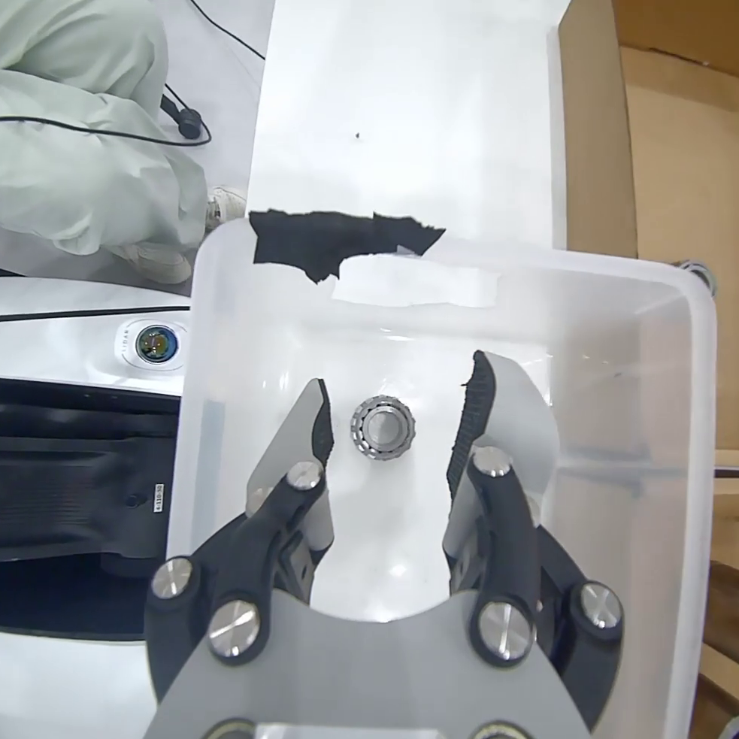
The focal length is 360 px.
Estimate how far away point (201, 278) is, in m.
0.13
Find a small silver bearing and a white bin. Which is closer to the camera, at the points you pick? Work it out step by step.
Small silver bearing: pixel (382, 428), depth ~ 20.8 cm
White bin: pixel (699, 449), depth ~ 13.0 cm
Depths: 13.0 < 20.8
Closer: white bin
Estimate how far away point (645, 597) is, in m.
0.14
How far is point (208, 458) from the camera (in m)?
0.13
